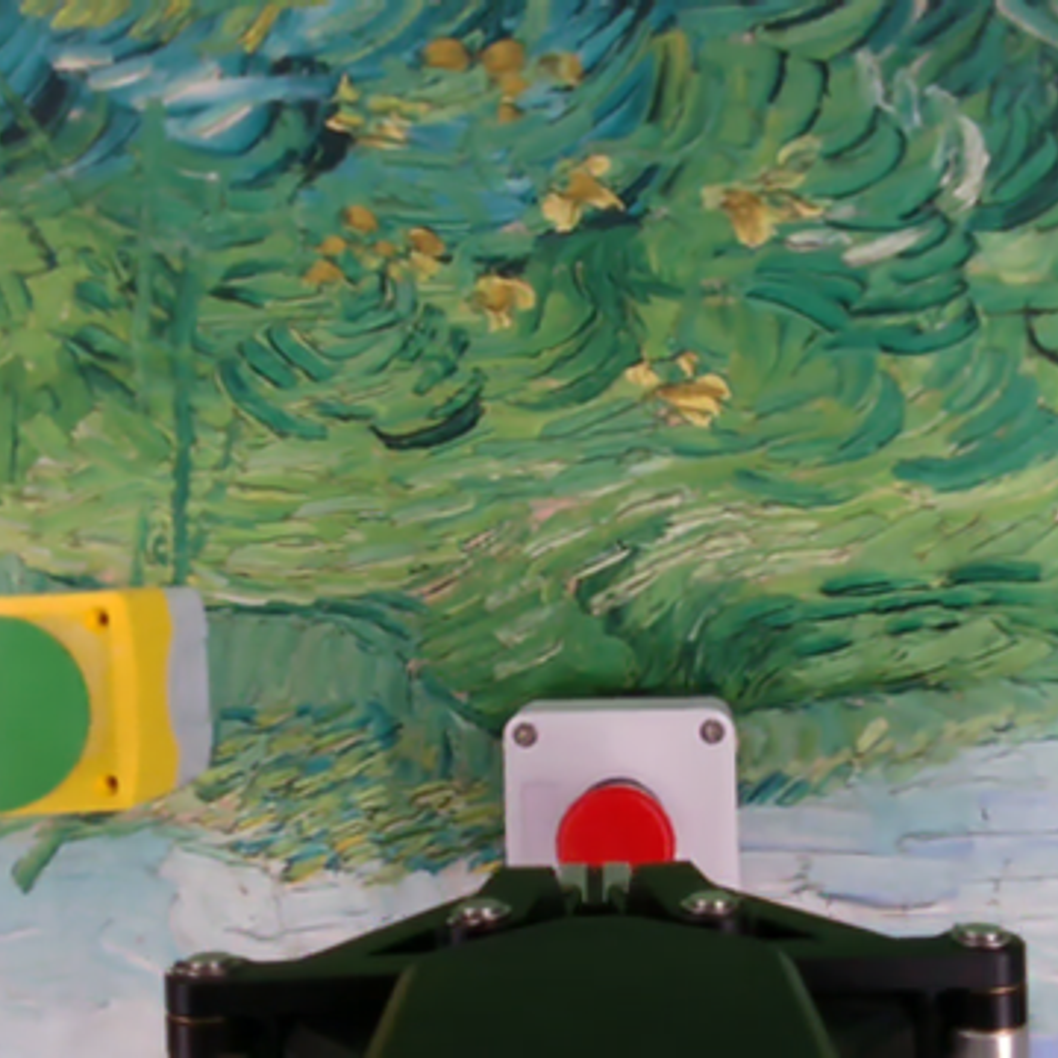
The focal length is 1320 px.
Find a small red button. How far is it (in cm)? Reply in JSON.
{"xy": [615, 824], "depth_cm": 37.8}
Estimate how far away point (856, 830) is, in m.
0.474
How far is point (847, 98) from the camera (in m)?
0.473
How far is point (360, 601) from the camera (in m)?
0.488
